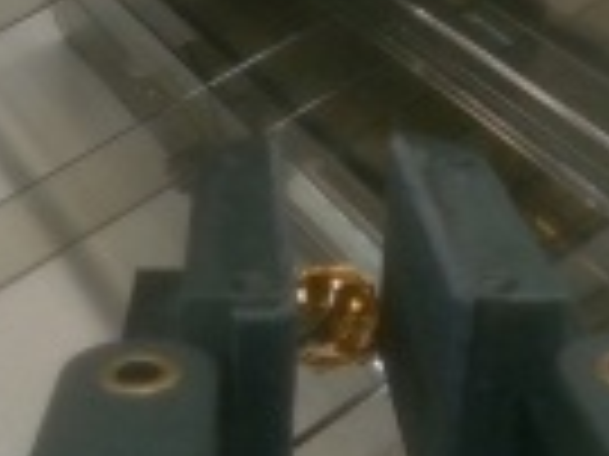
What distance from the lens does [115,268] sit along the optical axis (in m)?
0.26

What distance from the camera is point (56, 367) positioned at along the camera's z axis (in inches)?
9.54

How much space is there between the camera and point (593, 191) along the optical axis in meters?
0.13

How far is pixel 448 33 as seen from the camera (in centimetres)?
15.1

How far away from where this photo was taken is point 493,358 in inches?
2.67

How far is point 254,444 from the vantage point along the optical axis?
0.242ft

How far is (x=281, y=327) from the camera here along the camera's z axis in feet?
0.24

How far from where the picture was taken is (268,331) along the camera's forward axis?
72mm
